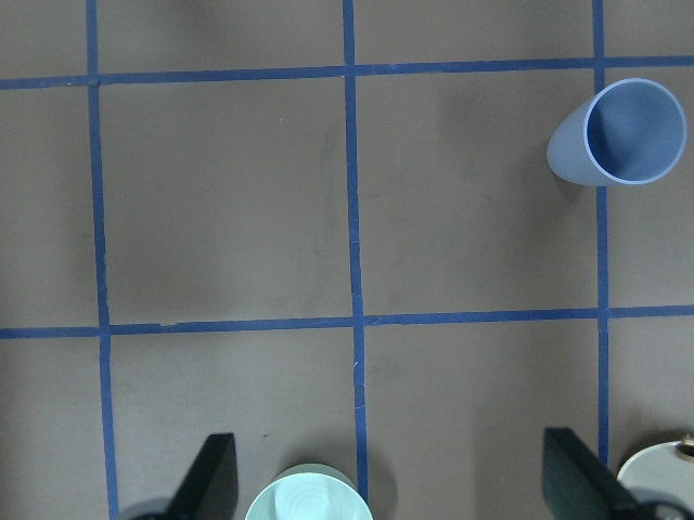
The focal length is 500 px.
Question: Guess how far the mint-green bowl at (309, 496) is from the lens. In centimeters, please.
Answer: Roughly 49.4 centimeters from the viewpoint.

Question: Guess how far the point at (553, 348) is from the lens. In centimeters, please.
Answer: Roughly 49.0 centimeters from the viewpoint.

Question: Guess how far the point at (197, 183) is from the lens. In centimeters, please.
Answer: Roughly 48.1 centimeters from the viewpoint.

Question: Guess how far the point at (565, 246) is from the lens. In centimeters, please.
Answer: Roughly 48.5 centimeters from the viewpoint.

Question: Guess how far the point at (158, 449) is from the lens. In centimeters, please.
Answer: Roughly 49.5 centimeters from the viewpoint.

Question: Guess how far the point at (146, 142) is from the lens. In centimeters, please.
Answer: Roughly 47.8 centimeters from the viewpoint.

